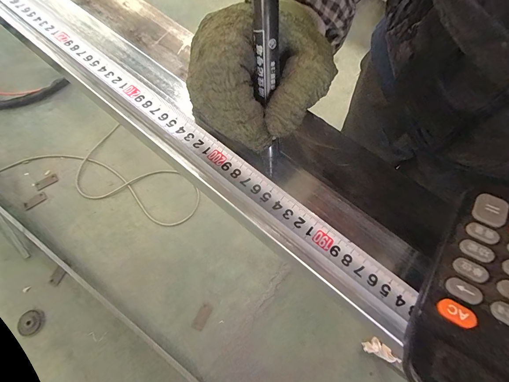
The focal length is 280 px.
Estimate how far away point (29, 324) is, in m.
0.98
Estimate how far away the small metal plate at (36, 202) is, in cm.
114.8
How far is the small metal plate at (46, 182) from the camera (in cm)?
118.0
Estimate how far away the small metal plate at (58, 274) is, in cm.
104.4
